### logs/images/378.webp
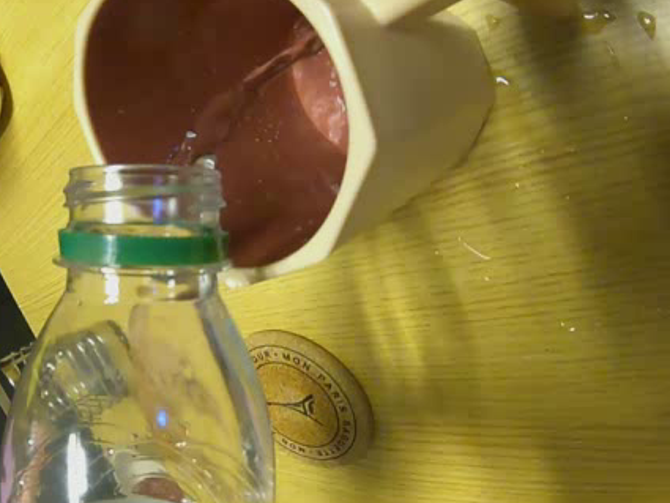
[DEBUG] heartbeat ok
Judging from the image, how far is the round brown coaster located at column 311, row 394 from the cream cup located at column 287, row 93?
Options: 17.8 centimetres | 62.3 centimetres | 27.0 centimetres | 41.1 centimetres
17.8 centimetres
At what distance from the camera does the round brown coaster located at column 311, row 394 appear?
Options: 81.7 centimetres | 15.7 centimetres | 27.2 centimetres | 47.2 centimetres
27.2 centimetres
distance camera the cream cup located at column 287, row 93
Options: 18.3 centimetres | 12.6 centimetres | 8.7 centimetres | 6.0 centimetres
18.3 centimetres
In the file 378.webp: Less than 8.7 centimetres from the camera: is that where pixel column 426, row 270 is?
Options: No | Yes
No
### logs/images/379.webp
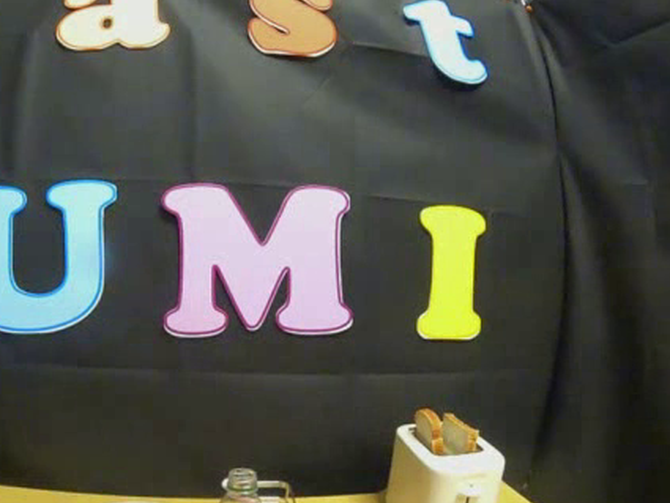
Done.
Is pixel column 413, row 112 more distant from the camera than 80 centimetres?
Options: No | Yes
Yes
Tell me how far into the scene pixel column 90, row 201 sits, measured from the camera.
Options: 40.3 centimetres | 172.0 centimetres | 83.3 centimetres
83.3 centimetres
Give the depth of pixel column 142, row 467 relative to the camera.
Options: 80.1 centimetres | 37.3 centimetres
80.1 centimetres
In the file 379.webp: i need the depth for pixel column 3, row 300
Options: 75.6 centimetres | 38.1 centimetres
75.6 centimetres
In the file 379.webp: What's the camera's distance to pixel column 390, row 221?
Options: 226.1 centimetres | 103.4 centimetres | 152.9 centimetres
103.4 centimetres
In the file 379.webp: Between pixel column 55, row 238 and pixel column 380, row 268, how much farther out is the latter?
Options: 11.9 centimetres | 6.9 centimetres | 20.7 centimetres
20.7 centimetres
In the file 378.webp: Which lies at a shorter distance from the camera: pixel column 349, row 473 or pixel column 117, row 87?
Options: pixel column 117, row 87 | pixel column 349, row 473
pixel column 117, row 87
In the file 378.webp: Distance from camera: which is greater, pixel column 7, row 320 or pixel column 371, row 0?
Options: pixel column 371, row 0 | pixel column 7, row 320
pixel column 7, row 320
